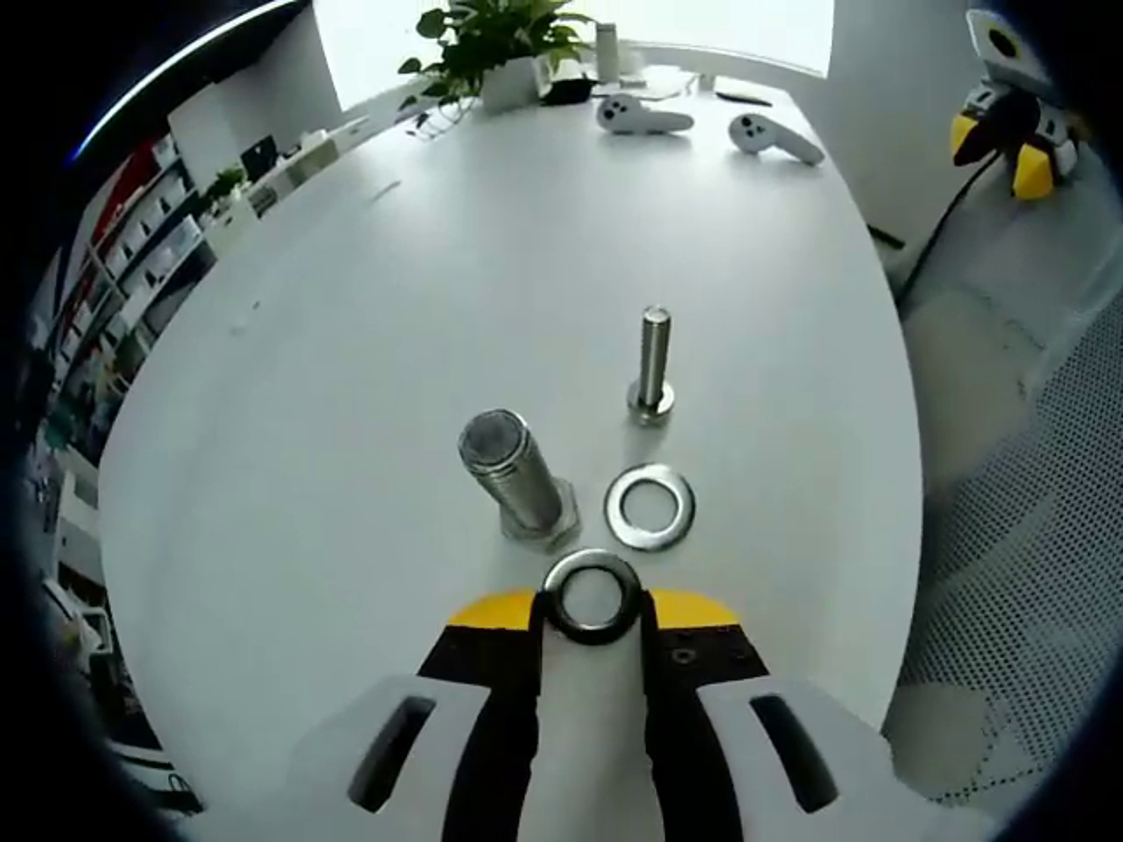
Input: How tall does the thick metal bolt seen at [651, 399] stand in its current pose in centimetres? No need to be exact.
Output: 6
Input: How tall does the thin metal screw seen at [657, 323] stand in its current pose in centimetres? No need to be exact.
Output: 6
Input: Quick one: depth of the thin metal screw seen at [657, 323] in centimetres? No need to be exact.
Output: 11
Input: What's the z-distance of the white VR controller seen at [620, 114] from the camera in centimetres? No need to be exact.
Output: 36
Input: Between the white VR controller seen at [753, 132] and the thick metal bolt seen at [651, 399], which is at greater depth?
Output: white VR controller
